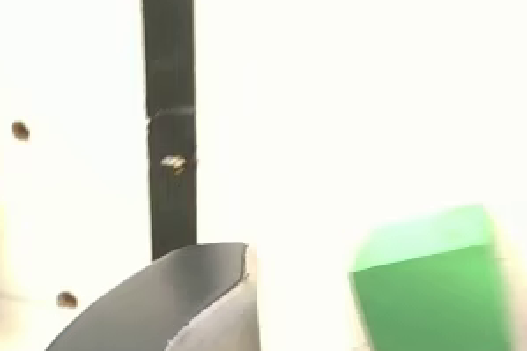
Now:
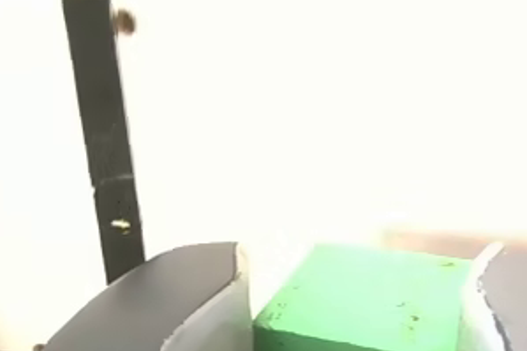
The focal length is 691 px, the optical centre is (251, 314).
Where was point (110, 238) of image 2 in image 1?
[159, 177]
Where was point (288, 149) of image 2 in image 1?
[370, 88]
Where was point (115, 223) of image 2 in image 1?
[167, 160]
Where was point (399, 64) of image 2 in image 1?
[504, 2]
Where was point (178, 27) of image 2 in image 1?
out of view
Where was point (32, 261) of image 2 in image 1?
[67, 200]
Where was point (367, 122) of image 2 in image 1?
[461, 64]
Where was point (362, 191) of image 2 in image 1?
[445, 138]
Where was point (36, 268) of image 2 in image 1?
[70, 207]
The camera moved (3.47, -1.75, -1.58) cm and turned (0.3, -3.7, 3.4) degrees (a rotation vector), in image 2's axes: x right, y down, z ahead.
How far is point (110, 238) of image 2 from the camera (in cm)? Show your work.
In image 1: (159, 177)
Lens distortion: small
Without the rotation = (159, 177) rotated by (-0.3, 3.7, -3.4) degrees = (196, 186)
Parallax in x = 196 − 110 = 86 px
Pixels from centre = 196 − 251 = -55 px
Depth = (focal length × move right − pixels from centre × move ahead) ÷ parallax = (691 × 3.47 − (-55) × (-1.58)) ÷ 86 = (2397.77 − 86.9) ÷ 86 = 2310.87 ÷ 86 = 26.9 cm
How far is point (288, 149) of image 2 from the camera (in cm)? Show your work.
In image 1: (370, 88)
Lens distortion: small
Without the rotation = (370, 88) rotated by (-0.3, 3.7, -3.4) degrees = (403, 81)
Parallax in x = 403 − 288 = 115 px
Pixels from centre = 403 − 251 = 152 px
Depth = (focal length × move right − pixels from centre × move ahead) ÷ parallax = (691 × 3.47 − 152 × (-1.58)) ÷ 115 = (2397.77 − (-240.16)) ÷ 115 = 2637.93 ÷ 115 = 22.9 cm
